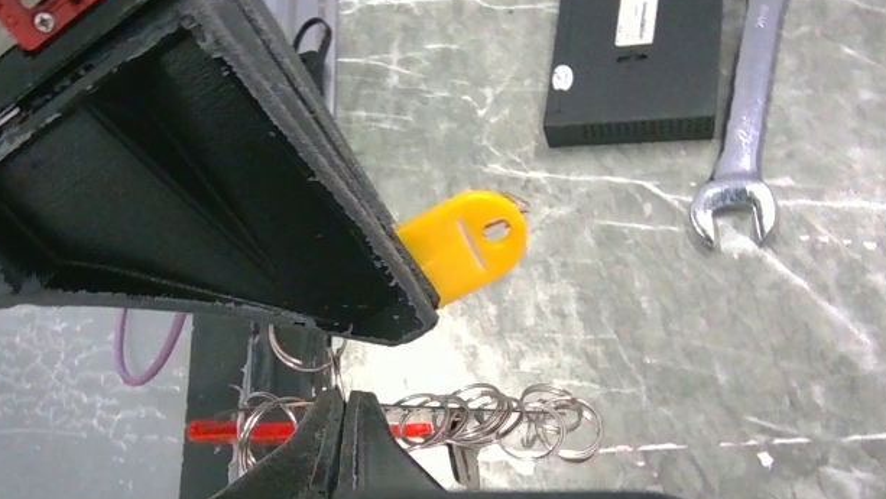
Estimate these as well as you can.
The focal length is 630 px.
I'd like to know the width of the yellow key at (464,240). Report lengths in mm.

approx. 24mm

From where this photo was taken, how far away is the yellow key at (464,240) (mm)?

approx. 134mm

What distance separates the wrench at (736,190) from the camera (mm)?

approx. 360mm

